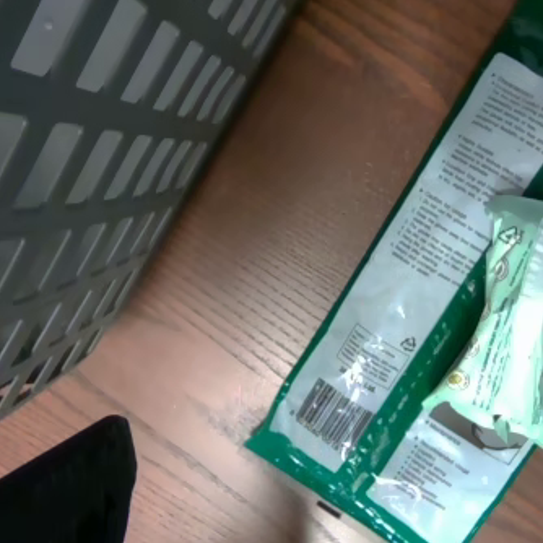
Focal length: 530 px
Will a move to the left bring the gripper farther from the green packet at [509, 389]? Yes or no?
yes
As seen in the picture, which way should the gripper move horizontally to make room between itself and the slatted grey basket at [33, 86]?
right
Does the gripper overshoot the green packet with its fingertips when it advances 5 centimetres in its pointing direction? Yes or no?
no
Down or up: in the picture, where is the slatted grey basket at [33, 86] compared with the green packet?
up
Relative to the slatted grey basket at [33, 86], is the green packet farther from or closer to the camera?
farther
